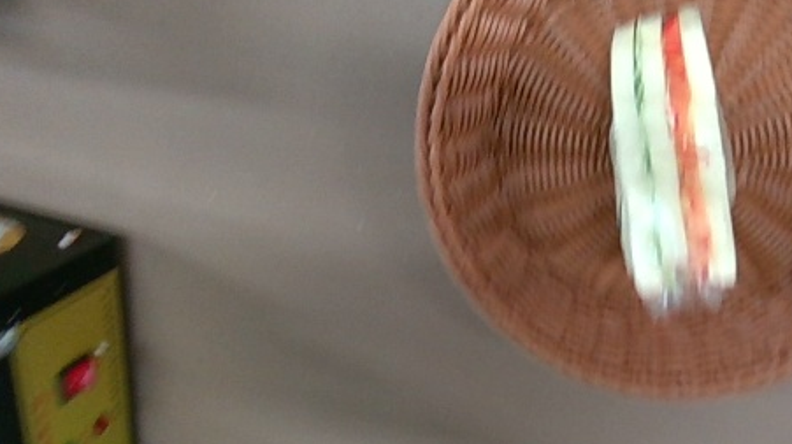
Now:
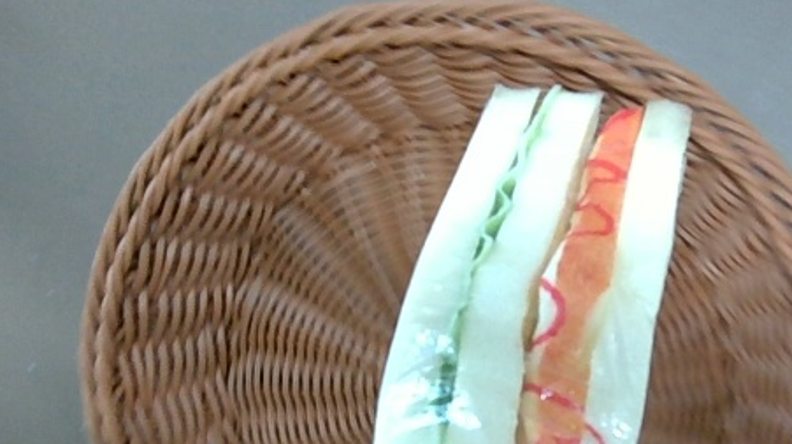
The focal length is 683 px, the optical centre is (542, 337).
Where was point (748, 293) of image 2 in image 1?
out of view
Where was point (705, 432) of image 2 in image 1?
out of view
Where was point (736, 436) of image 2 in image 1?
out of view
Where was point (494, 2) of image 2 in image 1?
out of view
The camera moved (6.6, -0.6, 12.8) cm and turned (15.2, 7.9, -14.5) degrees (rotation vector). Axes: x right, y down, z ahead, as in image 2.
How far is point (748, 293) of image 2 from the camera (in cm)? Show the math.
Same point in image 1: out of view, so can't triangulate
Estimated depth ≈ 26.0 cm
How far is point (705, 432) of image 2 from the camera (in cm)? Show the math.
Same point in image 1: out of view, so can't triangulate
Estimated depth ≈ 28.9 cm
